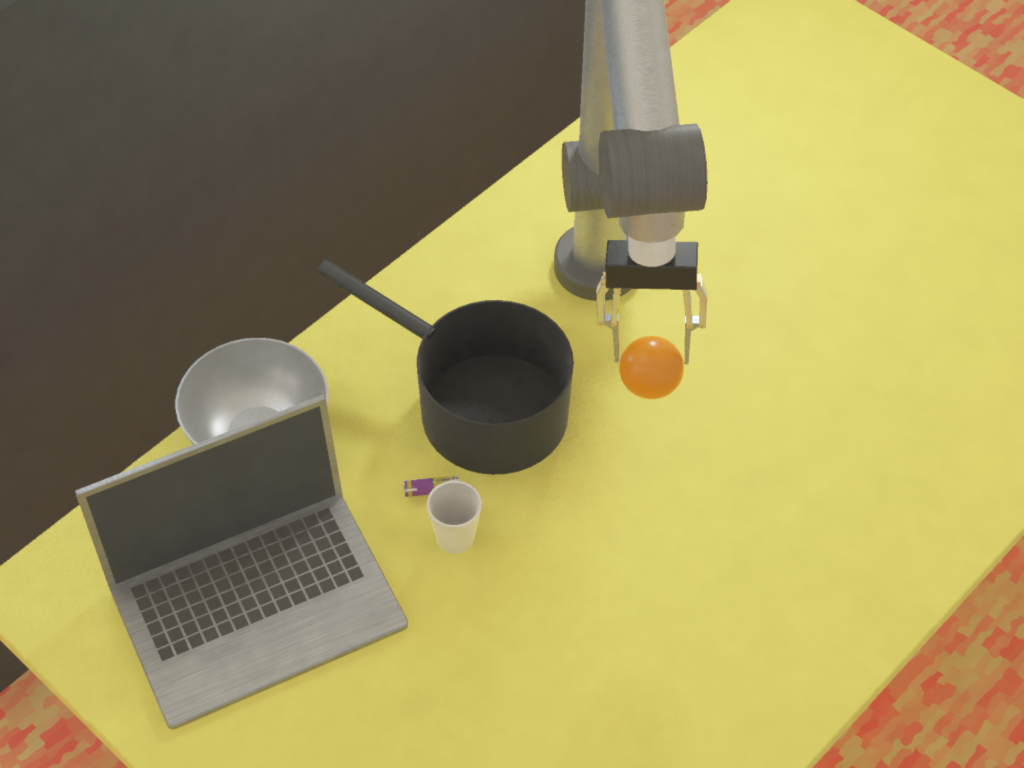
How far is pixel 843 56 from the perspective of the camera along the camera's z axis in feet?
9.170

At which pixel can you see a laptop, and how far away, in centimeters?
(239,563), 223.6 centimeters

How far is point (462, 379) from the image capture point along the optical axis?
241.6 centimetres

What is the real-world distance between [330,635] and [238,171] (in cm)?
79.9

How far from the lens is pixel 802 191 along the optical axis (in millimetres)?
2628

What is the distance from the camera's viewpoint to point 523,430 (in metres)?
2.259

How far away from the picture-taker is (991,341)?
8.095 ft

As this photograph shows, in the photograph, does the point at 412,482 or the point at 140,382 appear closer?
the point at 412,482

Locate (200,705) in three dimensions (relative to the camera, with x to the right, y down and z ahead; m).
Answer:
(-0.365, 0.377, 2.122)

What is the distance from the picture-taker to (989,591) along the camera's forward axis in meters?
3.120

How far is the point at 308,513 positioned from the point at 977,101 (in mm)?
1218

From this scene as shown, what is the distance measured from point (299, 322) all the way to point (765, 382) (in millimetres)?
927

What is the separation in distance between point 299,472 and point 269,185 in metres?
0.662

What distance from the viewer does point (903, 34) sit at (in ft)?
9.270

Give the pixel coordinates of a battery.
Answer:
(425, 485)

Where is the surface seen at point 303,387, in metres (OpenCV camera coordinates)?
(-0.273, 0.005, 2.373)

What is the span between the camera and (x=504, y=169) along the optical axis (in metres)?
3.255

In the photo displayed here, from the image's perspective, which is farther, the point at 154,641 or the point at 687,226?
the point at 687,226

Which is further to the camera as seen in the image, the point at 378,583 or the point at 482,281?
the point at 482,281
